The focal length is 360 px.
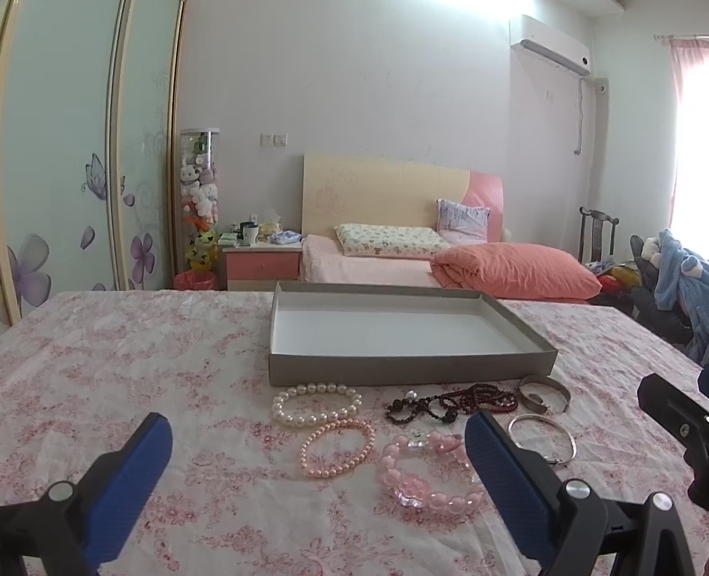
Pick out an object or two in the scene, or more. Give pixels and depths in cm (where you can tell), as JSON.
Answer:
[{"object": "dark red bead string", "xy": [455, 402]}, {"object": "empty grey tray", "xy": [411, 372], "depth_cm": 33.9}, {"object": "chunky pink bead bracelet", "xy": [429, 479]}, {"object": "small pink pearl bracelet", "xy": [337, 448]}, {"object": "white pearl bracelet", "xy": [316, 401]}, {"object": "wide silver cuff", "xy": [544, 393], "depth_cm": 34.7}]

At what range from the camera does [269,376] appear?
1.045 feet

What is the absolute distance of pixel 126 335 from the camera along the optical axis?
376 mm

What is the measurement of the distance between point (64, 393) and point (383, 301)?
0.442 meters

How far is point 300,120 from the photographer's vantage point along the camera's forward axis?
7.199 ft

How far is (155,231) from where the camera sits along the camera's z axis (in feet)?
6.187

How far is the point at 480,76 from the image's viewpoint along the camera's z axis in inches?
90.00

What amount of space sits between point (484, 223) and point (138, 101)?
7.740 ft

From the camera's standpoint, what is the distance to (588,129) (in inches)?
101.52

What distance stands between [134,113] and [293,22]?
1.293m

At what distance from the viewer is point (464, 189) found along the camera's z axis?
2.480 meters

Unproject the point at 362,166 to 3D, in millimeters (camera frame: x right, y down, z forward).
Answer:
(62, -825, 2309)

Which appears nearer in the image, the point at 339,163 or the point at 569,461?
the point at 569,461

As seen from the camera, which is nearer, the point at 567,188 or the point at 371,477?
the point at 371,477

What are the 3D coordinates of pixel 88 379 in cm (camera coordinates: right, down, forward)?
(-27.3, 9.0, 28.1)

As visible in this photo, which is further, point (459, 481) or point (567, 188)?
point (567, 188)

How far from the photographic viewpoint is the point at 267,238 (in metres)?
2.163

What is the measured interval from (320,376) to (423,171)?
2.319 m
